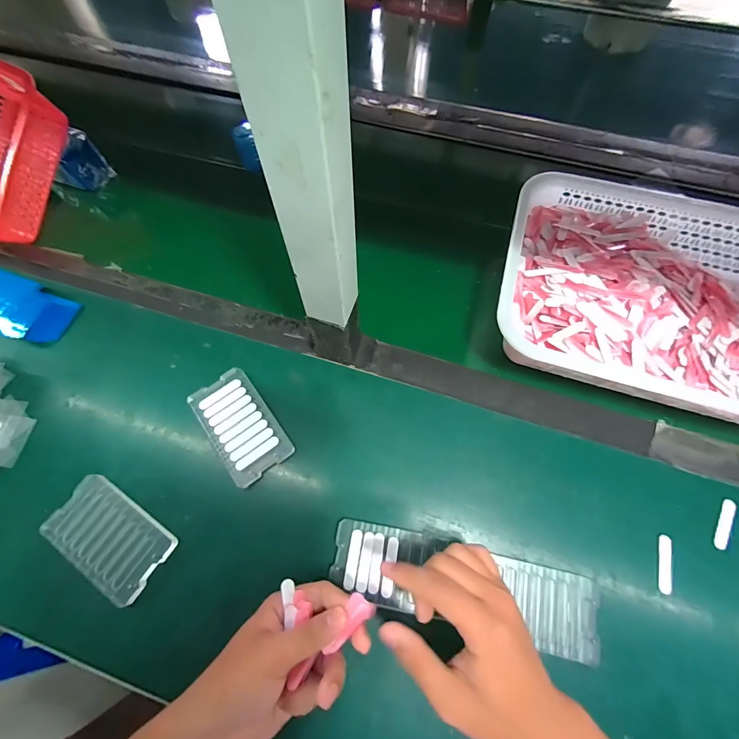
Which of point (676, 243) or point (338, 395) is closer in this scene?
point (338, 395)

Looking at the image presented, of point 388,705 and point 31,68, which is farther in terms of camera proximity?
point 31,68

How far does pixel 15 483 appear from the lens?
378mm

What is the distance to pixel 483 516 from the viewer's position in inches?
14.21

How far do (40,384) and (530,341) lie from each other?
575 millimetres

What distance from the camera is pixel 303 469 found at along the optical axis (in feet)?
1.24

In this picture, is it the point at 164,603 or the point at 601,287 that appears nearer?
the point at 164,603

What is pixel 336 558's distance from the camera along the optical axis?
341 millimetres

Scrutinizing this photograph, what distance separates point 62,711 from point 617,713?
129.3 centimetres

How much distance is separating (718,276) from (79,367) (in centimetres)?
82.5

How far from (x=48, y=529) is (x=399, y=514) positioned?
1.147ft

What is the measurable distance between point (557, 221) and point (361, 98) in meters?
0.43

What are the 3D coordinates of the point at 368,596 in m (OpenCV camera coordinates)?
(-0.001, 0.210, 0.325)

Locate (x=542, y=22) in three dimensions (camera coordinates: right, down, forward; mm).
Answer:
(499, -1002, 1014)

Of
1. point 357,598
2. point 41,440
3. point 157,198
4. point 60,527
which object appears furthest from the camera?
point 157,198

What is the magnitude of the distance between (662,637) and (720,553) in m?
0.10

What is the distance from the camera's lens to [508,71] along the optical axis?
107.7 cm

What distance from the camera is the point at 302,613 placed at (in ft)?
0.92

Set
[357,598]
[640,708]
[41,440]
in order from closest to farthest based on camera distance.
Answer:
[357,598] < [640,708] < [41,440]

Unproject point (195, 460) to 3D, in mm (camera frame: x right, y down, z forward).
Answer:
(-190, 99, 383)

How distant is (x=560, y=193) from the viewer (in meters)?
0.45

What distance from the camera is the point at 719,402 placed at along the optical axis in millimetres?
379

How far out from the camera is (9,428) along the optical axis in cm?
39.7
